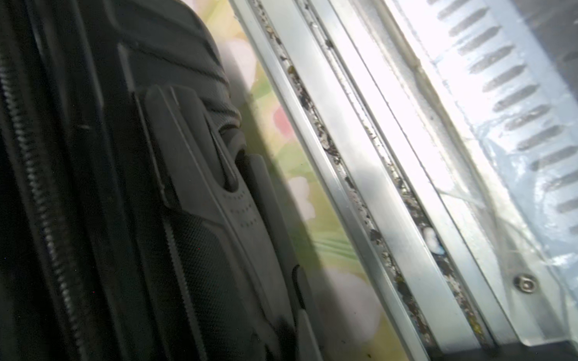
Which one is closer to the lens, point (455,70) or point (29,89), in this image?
point (29,89)
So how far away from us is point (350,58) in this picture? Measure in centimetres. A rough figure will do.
17
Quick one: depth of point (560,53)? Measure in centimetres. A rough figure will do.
13
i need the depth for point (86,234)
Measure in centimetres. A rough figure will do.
8
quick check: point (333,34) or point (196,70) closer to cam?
point (196,70)
